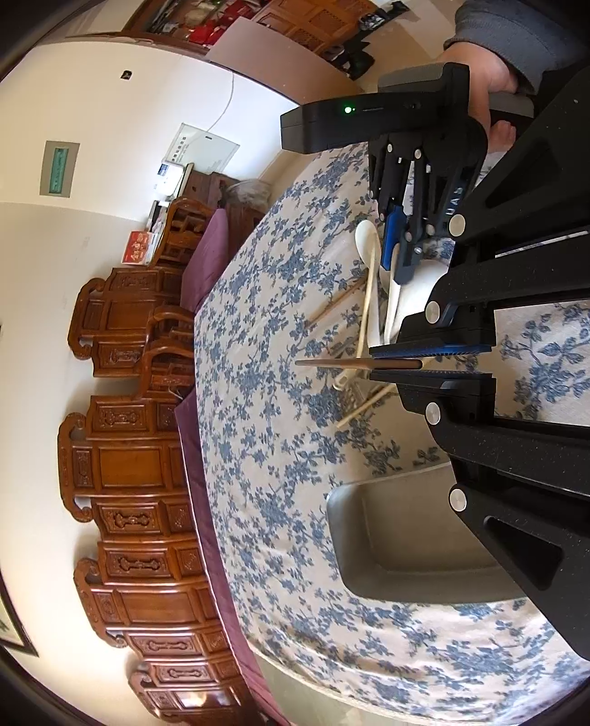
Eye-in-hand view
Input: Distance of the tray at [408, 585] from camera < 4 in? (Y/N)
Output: N
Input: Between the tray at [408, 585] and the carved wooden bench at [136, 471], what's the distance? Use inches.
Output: 49.2 in
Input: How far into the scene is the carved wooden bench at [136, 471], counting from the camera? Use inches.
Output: 40.5 in
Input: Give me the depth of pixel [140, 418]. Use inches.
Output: 44.7 in
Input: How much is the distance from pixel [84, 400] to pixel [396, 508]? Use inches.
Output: 57.2 in
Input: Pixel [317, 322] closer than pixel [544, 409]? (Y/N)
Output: N
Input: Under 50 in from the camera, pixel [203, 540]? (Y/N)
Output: Y
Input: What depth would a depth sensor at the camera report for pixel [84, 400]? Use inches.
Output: 41.3 in
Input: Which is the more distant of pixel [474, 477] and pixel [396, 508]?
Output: Pixel [396, 508]
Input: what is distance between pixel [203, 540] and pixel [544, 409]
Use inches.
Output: 47.9 in
